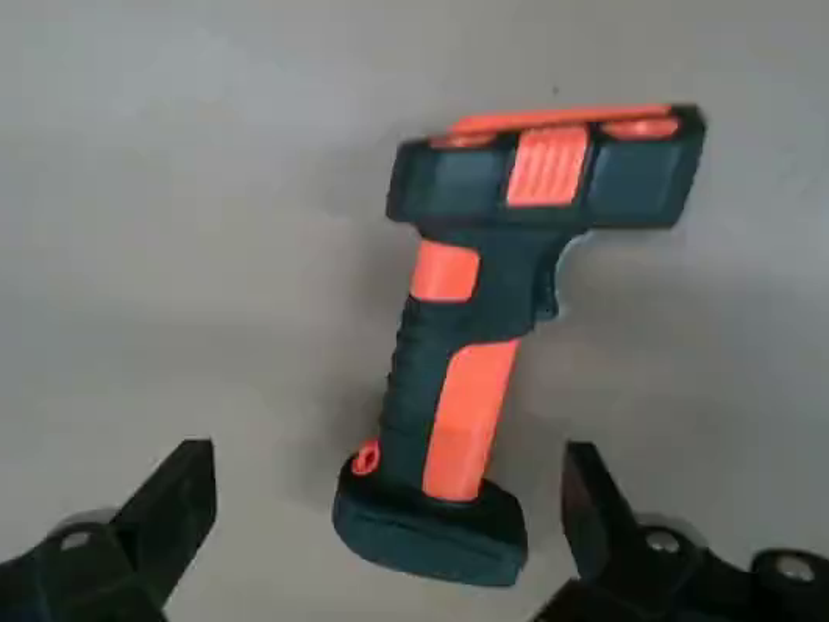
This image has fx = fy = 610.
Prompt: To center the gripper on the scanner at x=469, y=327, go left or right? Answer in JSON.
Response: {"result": "right"}

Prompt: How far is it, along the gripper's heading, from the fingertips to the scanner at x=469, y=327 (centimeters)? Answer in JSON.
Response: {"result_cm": 5.6}

